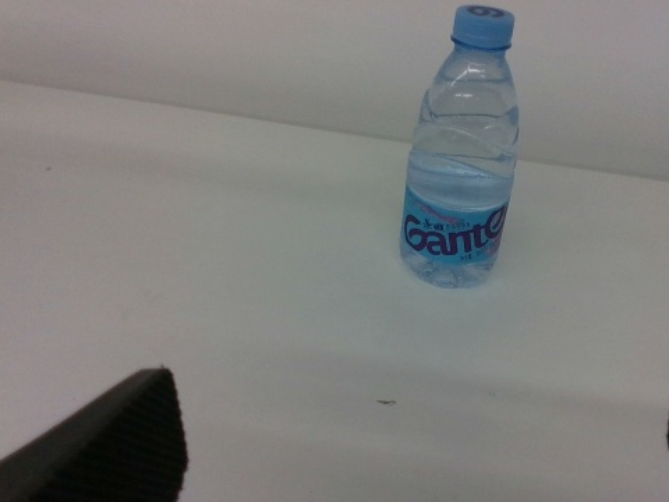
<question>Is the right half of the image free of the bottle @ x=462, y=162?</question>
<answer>no</answer>
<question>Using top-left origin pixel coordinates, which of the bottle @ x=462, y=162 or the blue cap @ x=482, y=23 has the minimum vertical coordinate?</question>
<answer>the blue cap</answer>
